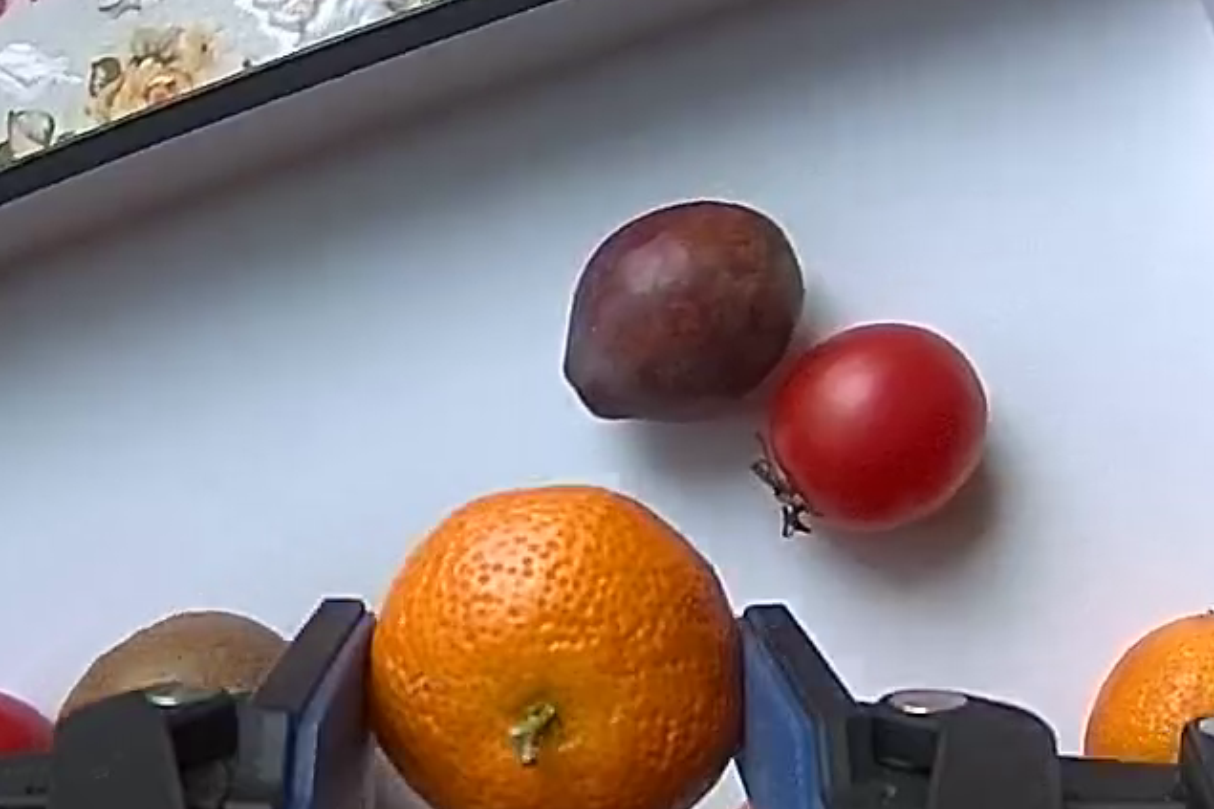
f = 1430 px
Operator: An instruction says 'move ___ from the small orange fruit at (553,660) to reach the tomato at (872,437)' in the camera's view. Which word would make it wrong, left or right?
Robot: Left
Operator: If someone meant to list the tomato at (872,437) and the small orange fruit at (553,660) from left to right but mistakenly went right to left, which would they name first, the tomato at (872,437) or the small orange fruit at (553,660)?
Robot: The tomato
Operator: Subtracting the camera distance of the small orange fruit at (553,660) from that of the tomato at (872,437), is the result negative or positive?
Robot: Positive
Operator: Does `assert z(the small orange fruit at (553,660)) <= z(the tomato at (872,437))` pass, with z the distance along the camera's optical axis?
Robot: Yes
